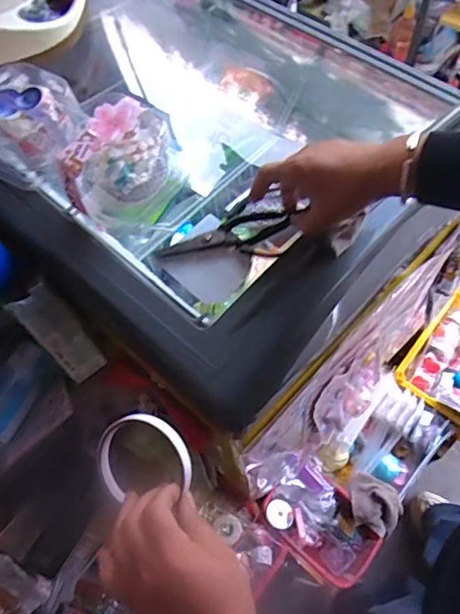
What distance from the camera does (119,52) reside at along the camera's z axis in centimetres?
102.5

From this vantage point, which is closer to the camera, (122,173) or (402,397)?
(122,173)

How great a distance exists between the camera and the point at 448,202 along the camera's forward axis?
0.40 m

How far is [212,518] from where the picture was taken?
0.90 metres

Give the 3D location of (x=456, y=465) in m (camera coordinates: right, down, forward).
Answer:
(0.557, 0.390, 1.209)

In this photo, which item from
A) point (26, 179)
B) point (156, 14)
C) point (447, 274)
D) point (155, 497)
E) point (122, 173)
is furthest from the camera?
point (156, 14)

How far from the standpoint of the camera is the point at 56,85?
572 millimetres

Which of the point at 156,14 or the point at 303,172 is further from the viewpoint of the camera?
the point at 156,14

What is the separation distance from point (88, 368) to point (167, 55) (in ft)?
2.38

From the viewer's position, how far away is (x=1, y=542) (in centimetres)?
70.3

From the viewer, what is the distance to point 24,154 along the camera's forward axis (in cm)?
58.0

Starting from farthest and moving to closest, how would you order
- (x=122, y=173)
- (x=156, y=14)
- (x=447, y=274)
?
(x=156, y=14)
(x=447, y=274)
(x=122, y=173)

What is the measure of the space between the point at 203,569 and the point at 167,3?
93.7 centimetres

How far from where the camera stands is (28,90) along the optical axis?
0.55 meters

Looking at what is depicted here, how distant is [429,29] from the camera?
61.19 inches

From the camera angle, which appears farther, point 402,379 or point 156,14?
point 402,379

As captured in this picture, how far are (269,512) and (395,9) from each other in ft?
4.94

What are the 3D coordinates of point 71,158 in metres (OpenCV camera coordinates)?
(-0.161, -0.151, 0.500)

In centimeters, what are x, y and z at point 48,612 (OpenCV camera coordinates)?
(-33.2, 55.7, 89.4)

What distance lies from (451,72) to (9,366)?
177.6 centimetres

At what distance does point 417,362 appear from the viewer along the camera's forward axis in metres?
1.06

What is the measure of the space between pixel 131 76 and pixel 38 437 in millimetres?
804

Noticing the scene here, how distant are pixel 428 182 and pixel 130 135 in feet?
0.95
